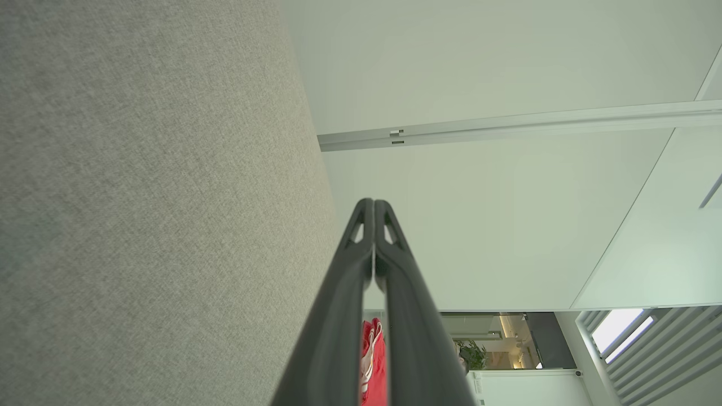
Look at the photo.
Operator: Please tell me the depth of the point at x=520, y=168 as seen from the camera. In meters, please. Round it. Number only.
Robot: 0.77
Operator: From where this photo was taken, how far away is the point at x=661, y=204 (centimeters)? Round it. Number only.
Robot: 80
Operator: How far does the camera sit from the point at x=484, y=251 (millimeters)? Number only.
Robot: 976
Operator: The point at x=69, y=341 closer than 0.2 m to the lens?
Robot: yep
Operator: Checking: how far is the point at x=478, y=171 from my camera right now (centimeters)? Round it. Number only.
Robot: 79
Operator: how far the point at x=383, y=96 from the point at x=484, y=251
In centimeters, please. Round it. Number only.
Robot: 66
